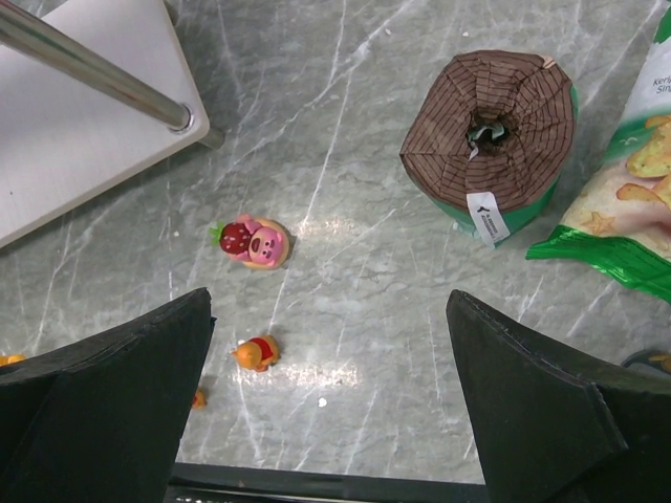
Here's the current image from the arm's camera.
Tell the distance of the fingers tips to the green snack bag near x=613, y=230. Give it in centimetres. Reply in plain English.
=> Distance from the fingertips to the green snack bag near x=613, y=230: 25.4cm.
